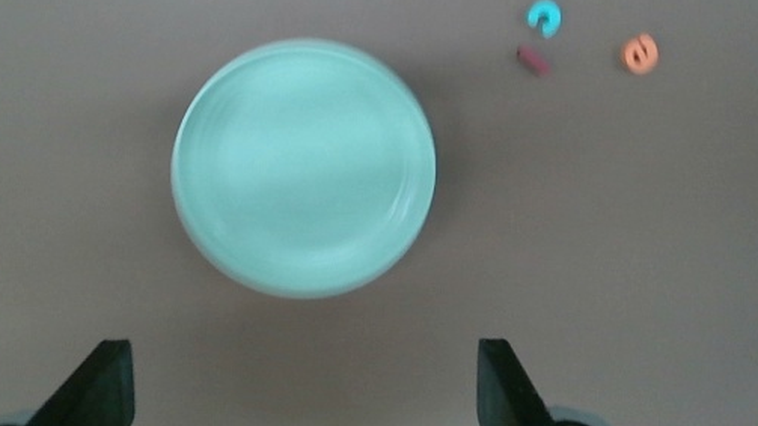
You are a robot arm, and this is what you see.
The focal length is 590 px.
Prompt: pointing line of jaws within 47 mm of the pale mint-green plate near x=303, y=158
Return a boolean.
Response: true

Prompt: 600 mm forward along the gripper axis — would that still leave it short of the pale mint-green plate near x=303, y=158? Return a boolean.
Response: false

